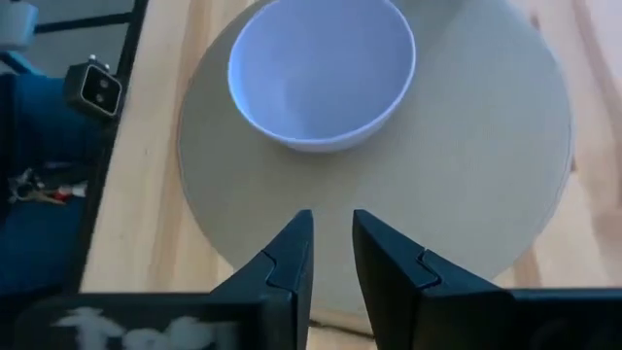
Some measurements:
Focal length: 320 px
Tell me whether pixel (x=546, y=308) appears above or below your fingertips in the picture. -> In the picture, pixel (x=546, y=308) is below the fingertips.
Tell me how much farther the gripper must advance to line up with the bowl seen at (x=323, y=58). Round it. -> Something like 9 in.
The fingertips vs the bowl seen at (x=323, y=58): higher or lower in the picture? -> The fingertips are lower in the picture.
